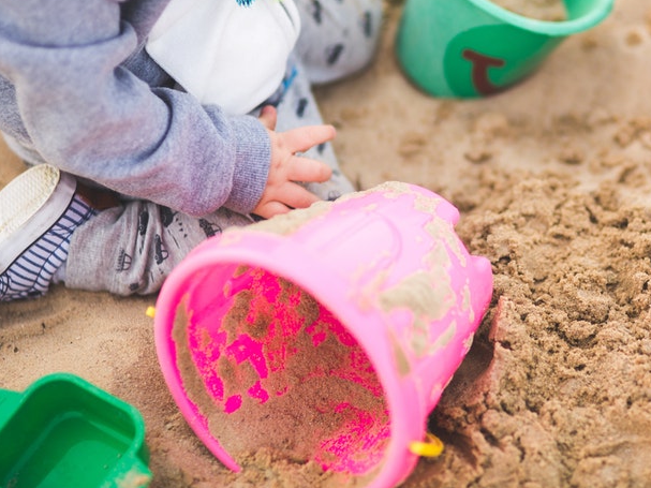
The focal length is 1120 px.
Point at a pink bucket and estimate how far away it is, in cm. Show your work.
Location: (325, 334)
Edges: (180, 408), (486, 260)
Span in pixels = √((486 - 180)² + (408 - 260)²) = 340 px
Actual span ≈ 20.5 cm
Distance from the camera = focal length · actual span / span in pixels = 1120 · 20.5 / 340 = 67.5 cm
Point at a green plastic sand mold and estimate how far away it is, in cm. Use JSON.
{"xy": [61, 448], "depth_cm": 68.8}
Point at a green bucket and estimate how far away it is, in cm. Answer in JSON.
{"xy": [478, 25], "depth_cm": 82.4}
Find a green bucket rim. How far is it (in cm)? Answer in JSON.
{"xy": [489, 4], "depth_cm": 80.4}
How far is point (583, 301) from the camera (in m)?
0.717
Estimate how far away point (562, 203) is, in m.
0.800
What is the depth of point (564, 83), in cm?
91.5
